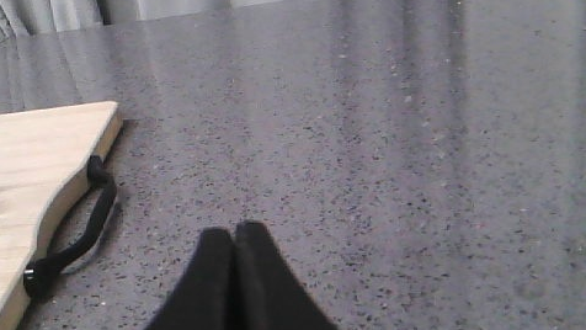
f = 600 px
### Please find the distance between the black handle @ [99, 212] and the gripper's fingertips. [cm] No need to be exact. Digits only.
20

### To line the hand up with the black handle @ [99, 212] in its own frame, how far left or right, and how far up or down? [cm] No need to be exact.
left: 7, down: 9

